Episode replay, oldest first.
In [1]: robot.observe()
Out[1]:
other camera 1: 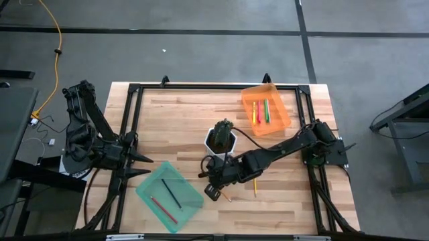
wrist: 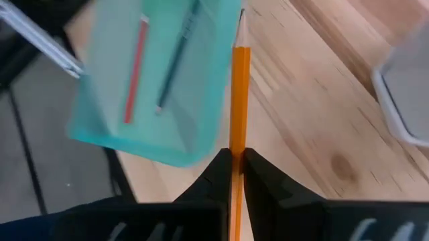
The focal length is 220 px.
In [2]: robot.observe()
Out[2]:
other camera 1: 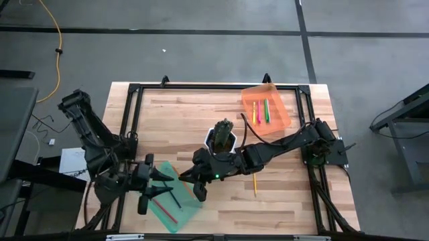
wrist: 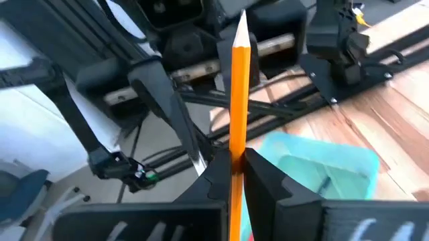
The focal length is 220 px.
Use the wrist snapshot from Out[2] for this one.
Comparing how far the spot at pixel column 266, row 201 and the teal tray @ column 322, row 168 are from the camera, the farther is the teal tray @ column 322, row 168.
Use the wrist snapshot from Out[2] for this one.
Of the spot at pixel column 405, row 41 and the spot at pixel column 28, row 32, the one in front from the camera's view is the spot at pixel column 405, row 41.
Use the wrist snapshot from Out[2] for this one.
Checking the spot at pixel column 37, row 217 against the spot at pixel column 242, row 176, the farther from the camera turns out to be the spot at pixel column 37, row 217.
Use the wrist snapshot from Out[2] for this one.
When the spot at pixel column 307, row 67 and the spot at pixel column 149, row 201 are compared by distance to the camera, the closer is the spot at pixel column 307, row 67.
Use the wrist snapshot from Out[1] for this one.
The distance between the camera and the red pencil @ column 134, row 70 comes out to 32.9 cm.
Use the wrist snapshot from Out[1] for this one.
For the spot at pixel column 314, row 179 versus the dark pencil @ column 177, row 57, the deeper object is the dark pencil @ column 177, row 57.
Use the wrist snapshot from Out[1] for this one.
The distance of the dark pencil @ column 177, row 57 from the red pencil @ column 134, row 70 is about 7.4 cm.
